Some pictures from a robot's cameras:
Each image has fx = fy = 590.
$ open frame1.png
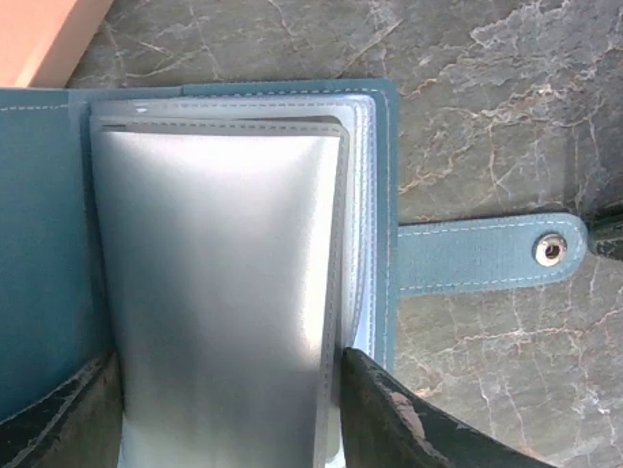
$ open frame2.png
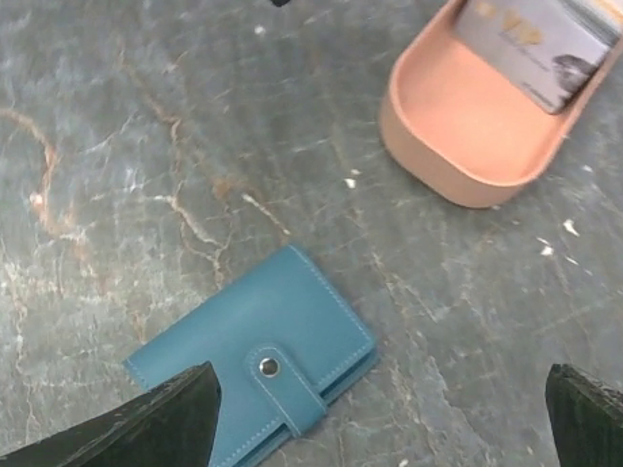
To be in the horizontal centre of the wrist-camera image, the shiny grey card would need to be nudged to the left.
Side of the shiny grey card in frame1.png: left.
